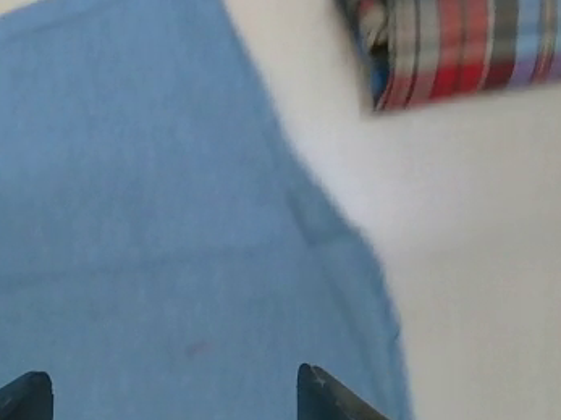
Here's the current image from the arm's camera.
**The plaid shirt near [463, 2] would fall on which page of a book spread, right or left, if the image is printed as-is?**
right

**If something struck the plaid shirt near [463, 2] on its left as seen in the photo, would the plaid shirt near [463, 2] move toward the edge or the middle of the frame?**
the edge

